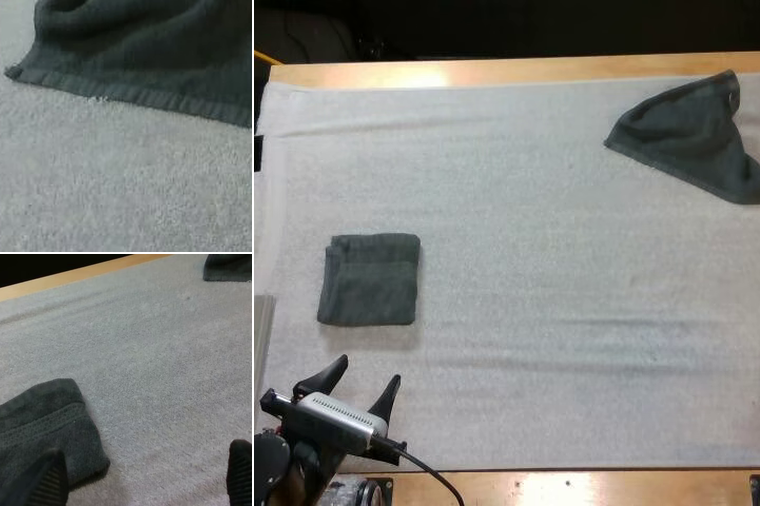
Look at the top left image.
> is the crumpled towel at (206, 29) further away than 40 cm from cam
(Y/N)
Y.
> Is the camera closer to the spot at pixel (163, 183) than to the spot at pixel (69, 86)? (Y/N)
Y.
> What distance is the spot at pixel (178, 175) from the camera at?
About 45 cm.
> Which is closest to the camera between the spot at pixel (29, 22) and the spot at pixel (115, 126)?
The spot at pixel (115, 126).
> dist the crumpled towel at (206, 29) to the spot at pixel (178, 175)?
About 13 cm.
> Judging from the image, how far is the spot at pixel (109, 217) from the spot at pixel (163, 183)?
About 4 cm.
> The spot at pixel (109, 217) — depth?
About 44 cm.
